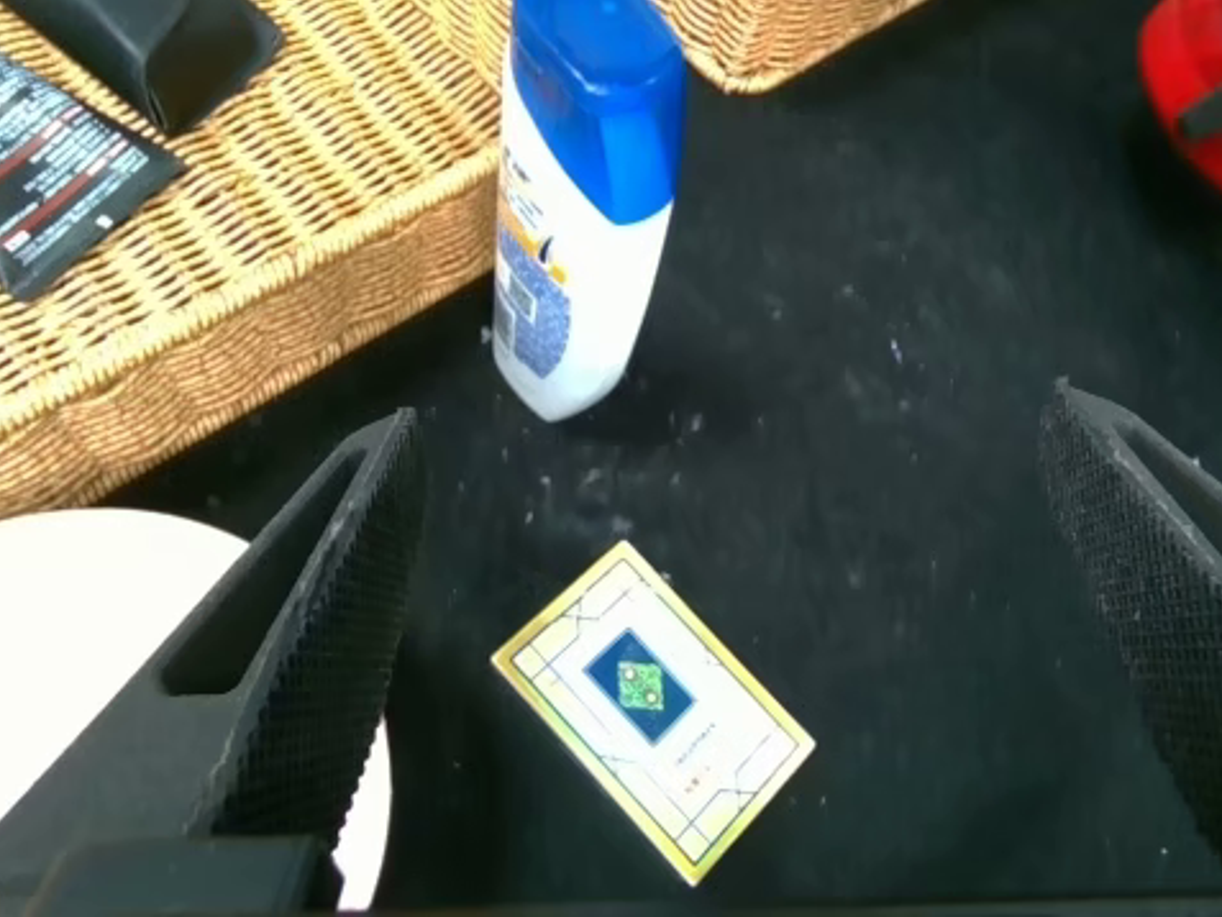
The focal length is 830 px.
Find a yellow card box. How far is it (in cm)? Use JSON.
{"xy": [639, 687], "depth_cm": 27.6}
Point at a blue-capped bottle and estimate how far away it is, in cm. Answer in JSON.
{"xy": [593, 60], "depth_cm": 17.8}
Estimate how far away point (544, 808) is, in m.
0.271
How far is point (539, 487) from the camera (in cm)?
31.2
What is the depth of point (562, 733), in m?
0.265
